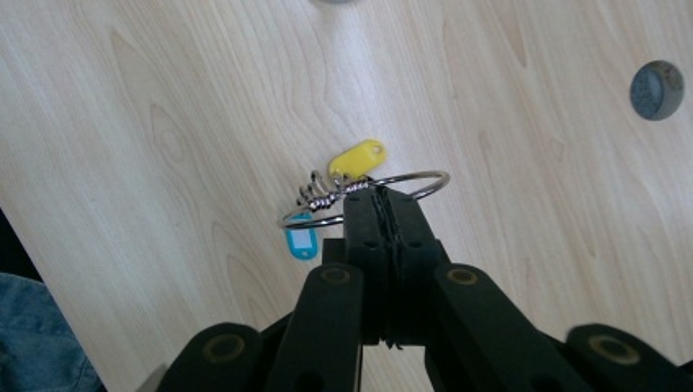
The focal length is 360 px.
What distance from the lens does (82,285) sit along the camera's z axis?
26.6 cm

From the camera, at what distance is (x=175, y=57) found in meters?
0.257

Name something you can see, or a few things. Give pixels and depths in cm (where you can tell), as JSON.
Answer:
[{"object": "blue tag", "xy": [301, 242], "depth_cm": 27.1}, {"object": "yellow tag", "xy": [357, 157], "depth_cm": 27.7}, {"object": "thin wire key ring", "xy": [425, 185]}]

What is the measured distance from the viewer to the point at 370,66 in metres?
0.272

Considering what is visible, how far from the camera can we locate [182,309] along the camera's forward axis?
276 millimetres

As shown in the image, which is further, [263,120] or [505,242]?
[505,242]

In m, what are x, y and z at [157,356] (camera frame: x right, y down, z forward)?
(-0.149, 0.128, 0.279)

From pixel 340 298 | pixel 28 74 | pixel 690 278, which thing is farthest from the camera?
pixel 690 278

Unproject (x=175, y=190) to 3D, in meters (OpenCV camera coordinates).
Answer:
(-0.127, -0.004, 0.265)

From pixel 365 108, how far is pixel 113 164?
0.628ft

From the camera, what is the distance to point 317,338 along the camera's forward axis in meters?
0.056

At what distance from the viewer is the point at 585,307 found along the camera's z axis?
1.038 ft

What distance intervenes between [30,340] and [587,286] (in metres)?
0.487

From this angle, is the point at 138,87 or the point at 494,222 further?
the point at 494,222

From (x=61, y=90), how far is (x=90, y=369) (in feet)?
0.773

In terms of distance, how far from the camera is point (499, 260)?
0.990ft

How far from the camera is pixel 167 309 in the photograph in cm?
27.4

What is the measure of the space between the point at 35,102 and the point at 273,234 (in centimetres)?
19.2
